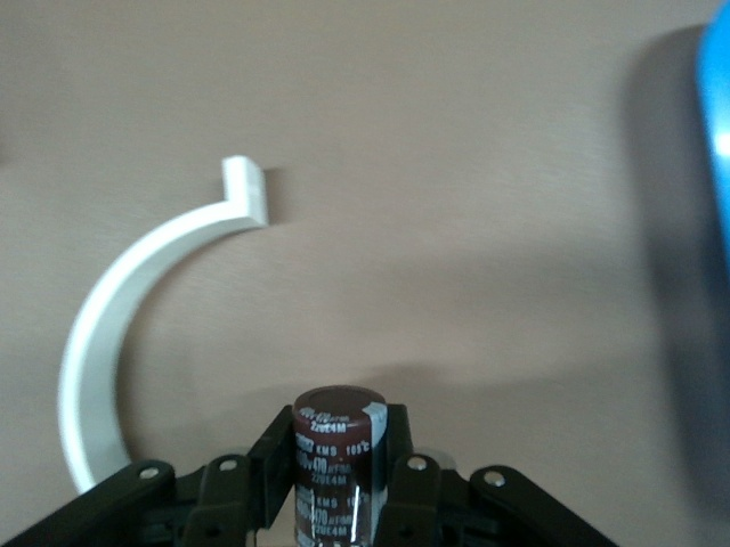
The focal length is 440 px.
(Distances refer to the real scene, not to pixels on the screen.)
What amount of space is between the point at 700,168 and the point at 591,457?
0.449ft

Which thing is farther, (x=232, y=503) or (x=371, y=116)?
(x=371, y=116)

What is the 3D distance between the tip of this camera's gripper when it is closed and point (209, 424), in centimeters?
7.1

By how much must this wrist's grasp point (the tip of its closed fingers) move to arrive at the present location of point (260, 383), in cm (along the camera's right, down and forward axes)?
(-3.8, -1.5, 3.5)

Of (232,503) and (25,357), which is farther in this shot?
(25,357)

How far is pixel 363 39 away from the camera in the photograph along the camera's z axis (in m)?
0.195

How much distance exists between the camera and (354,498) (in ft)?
0.431

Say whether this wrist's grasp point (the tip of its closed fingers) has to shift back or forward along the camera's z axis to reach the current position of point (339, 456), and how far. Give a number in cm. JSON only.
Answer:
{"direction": "back", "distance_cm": 3.5}

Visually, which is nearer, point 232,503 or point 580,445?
point 232,503

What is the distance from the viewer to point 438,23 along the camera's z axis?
195 mm

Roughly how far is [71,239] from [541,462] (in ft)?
0.773

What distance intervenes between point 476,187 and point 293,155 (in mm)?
82

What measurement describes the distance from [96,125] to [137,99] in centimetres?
2.2

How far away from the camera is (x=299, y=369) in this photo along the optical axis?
0.198 metres

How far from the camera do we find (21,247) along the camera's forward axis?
0.658ft

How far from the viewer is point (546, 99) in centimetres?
19.4

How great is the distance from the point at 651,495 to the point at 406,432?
137mm

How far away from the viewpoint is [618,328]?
195 millimetres

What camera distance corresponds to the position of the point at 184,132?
0.198 meters

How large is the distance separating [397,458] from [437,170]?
0.407 feet

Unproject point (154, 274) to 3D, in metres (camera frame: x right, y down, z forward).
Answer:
(-0.093, -0.002, 0.191)

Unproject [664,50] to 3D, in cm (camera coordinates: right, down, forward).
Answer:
(13.0, -10.0, 19.2)

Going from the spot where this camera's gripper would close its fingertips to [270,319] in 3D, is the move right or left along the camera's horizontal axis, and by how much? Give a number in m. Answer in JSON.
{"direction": "left", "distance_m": 0.033}

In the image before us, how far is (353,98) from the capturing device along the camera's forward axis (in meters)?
0.196

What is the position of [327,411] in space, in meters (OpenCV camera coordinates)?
(-0.013, 0.041, 0.136)
